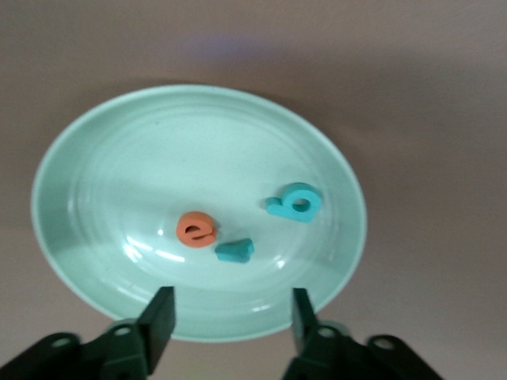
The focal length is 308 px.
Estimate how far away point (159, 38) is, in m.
0.153
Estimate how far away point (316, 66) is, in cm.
16.0
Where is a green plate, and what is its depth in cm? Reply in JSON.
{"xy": [71, 166], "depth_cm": 17.0}
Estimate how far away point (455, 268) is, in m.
0.239
